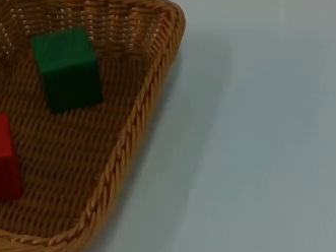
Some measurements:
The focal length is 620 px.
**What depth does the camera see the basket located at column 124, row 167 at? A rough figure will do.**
Depth: 44 cm.

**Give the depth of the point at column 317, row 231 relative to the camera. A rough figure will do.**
Depth: 47 cm.

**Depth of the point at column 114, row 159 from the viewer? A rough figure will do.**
That's 45 cm.

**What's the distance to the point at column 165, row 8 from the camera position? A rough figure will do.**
About 57 cm from the camera.

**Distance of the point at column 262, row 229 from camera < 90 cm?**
yes

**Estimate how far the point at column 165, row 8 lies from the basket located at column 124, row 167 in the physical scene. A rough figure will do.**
It's about 19 cm.

